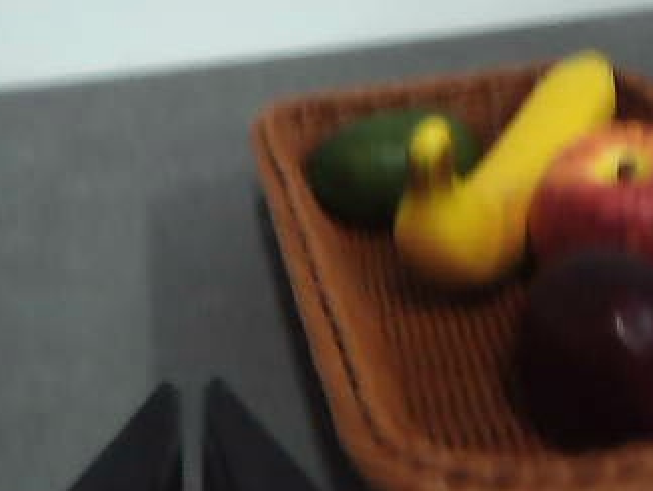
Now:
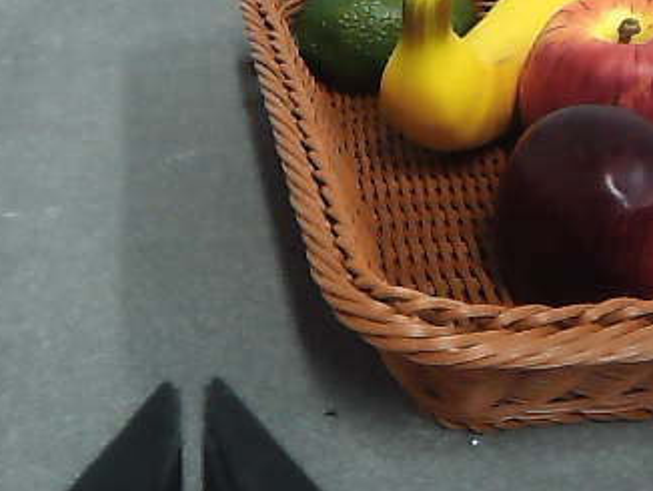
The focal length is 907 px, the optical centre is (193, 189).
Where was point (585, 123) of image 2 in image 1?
[591, 266]
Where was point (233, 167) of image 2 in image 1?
[257, 312]
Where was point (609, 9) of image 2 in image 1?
[607, 150]
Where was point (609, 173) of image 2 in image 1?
[619, 318]
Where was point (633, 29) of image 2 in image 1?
[631, 171]
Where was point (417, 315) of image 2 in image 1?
[442, 480]
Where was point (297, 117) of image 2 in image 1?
[314, 268]
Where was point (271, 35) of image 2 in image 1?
[284, 184]
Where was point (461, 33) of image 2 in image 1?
[467, 174]
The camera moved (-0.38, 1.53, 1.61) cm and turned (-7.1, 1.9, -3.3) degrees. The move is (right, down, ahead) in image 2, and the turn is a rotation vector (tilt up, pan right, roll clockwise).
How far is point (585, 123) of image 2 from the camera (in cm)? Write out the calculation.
Same point in image 1: (591, 266)
Lens distortion: small
Without the rotation = (591, 266) rotated by (7.1, -1.9, 3.3) degrees = (552, 175)
Shift in y = 175 - 123 = 52 px
Pixels from centre = 175 - 189 = -14 px
Depth = (focal length · move down - pixels from centre · move ahead) / shift = (907 · 1.53 - (-14) · 1.61) / 52 = (1387.71 - (-22.54)) / 52 = 1410.25 / 52 = 27.1 cm
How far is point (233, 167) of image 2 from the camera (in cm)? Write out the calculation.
Same point in image 1: (257, 312)
Lens distortion: small
Without the rotation = (257, 312) rotated by (7.1, -1.9, 3.3) degrees = (222, 201)
Shift in y = 201 - 167 = 34 px
Pixels from centre = 201 - 189 = 12 px
Depth = (focal length · move down - pixels from centre · move ahead) / shift = (907 · 1.53 - 12 · 1.61) / 34 = (1387.71 - 19.32) / 34 = 1368.39 / 34 = 40.2 cm
